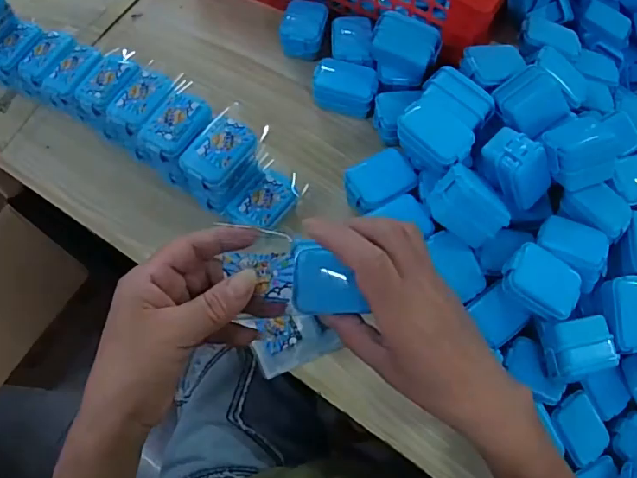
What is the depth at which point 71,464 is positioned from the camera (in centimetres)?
27.0

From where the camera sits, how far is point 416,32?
456 mm

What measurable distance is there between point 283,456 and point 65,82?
16.52 inches

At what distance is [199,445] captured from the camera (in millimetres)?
492

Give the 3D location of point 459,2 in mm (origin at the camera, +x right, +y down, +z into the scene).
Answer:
(126, -207, 414)

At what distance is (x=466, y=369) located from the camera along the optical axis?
281mm

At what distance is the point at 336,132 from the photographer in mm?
512

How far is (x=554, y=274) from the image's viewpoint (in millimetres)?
381

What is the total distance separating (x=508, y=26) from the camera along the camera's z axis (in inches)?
21.08

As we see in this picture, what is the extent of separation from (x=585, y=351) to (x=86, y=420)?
13.96 inches

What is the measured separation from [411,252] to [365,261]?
3.3cm

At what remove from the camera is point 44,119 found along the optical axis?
0.525 meters

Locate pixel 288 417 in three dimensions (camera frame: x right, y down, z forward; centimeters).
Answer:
(-3.0, 18.9, 54.1)

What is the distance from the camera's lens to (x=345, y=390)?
0.435 metres

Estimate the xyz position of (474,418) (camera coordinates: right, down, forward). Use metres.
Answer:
(0.092, 0.098, 0.283)
